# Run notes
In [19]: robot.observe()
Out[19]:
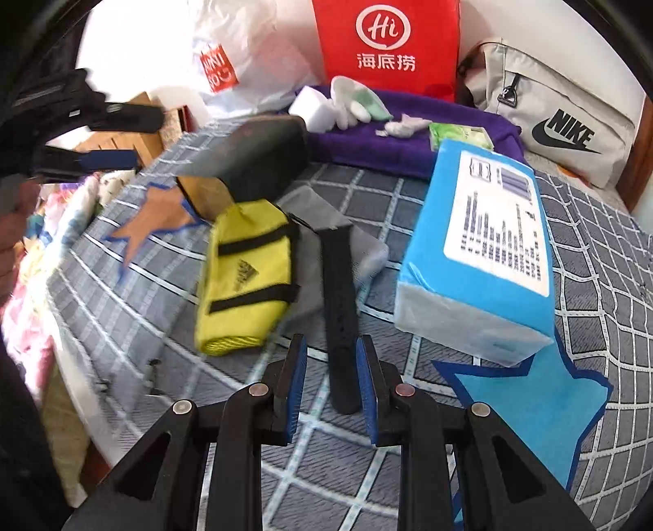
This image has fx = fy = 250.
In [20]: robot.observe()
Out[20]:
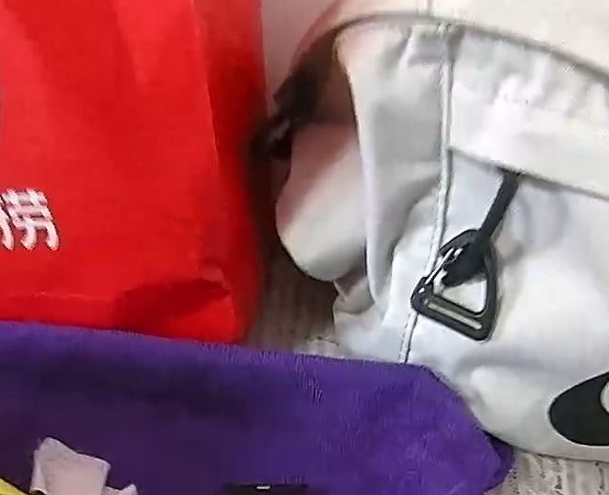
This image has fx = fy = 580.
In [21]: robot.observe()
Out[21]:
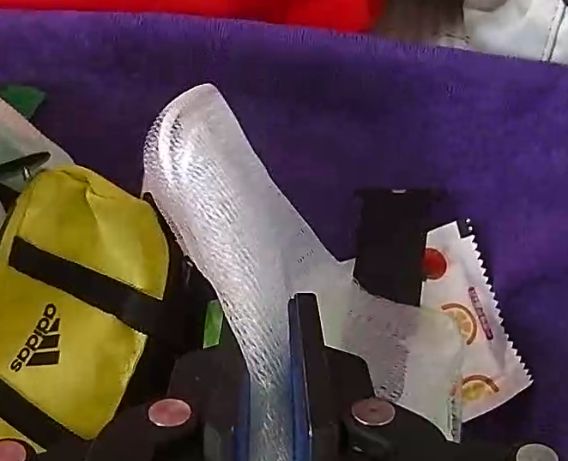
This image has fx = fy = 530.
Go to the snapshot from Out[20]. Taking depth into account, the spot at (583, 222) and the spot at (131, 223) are 16.3 centimetres apart.
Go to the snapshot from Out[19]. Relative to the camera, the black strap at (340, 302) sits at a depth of 16.1 centimetres.
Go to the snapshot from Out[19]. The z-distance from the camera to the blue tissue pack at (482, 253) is 10.8 centimetres.
